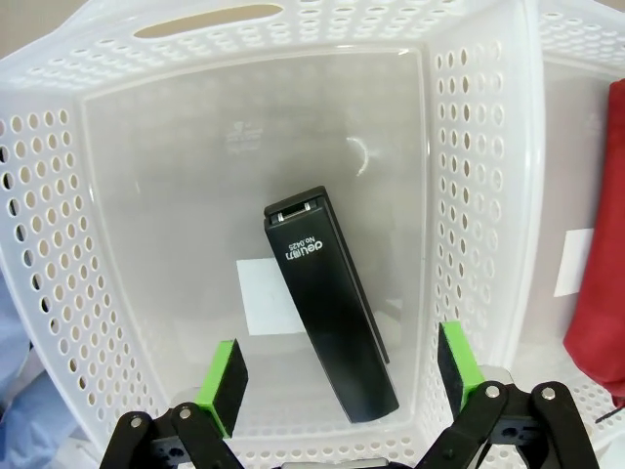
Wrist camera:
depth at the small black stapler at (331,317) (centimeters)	15.6
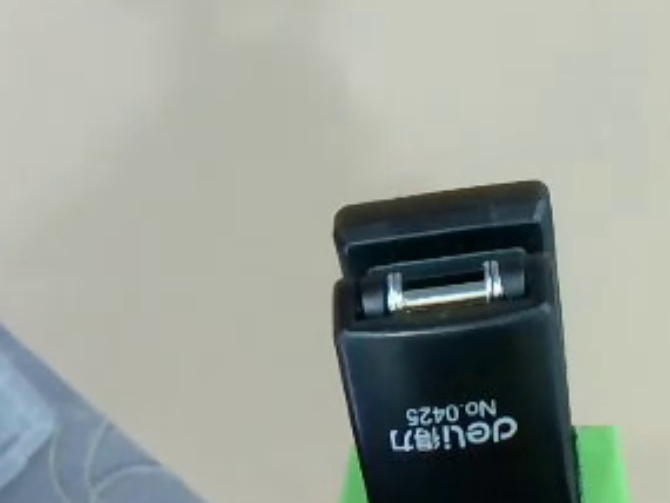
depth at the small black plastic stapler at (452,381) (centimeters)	10.9
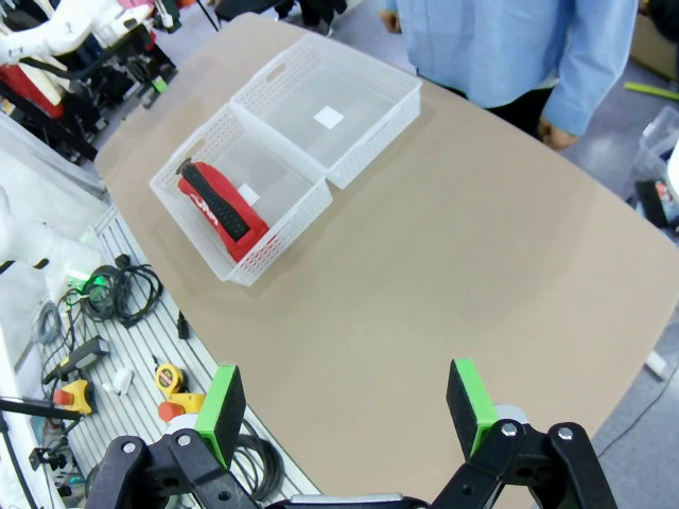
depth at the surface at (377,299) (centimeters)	53.0
